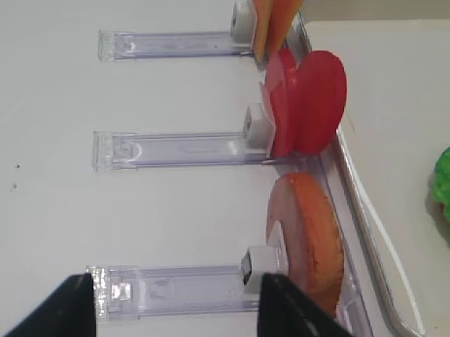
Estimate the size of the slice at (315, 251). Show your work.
True size ≈ 7.8 cm
Opposite edges: (279, 179), (338, 296)
Apparent size = √((338 - 279)² + (296 - 179)²) = 131 px
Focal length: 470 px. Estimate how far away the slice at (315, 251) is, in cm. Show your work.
Distance from the camera = focal length × true size / apparent size = 470 × 7.8 / 131 = 28.0 cm
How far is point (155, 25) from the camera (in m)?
0.499
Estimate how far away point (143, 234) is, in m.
0.355
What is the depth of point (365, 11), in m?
0.496
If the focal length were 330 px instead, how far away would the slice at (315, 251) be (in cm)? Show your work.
Distance from the camera = focal length × true size / apparent size = 330 × 7.8 / 131 = 19.6 cm
